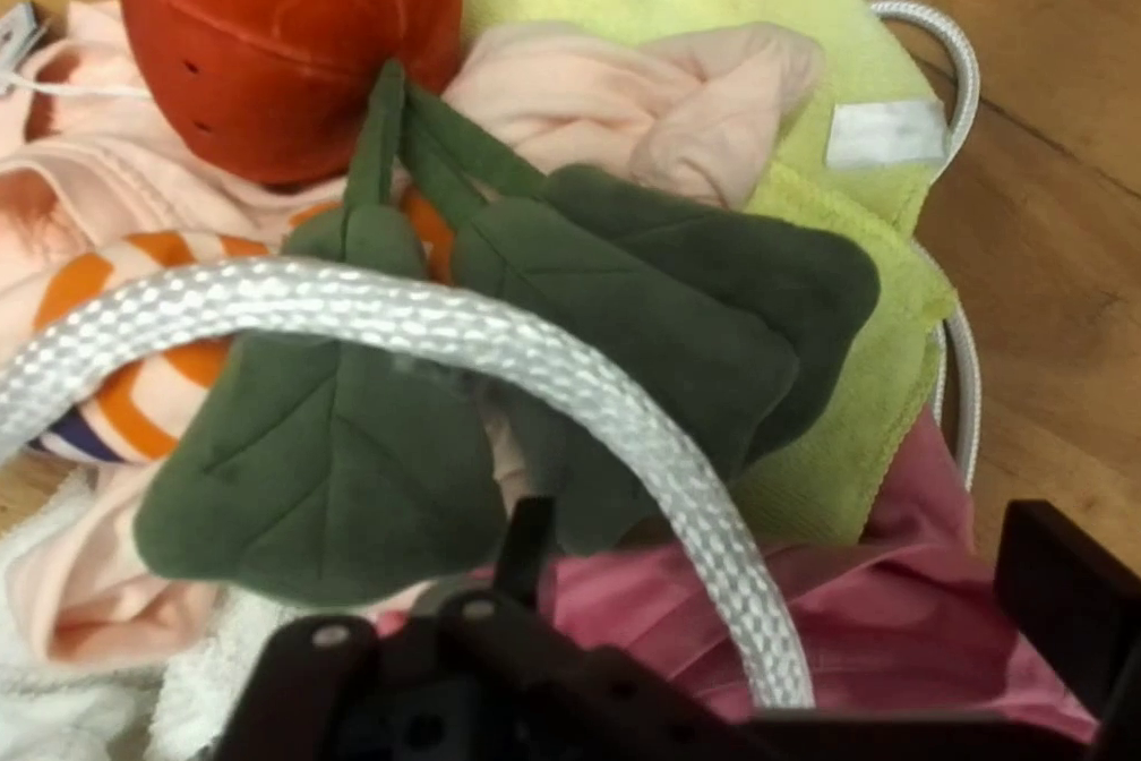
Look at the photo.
**Question:** Which side of the yellow towel near (808, 488) do I nudge, right or left, so it ends up farther from the middle of the image?
[A] right [B] left
**Answer:** B

**Question:** Mirror this picture across its vertical midline: is the yellow towel near (808, 488) now right or left of centre?
[A] left [B] right
**Answer:** A

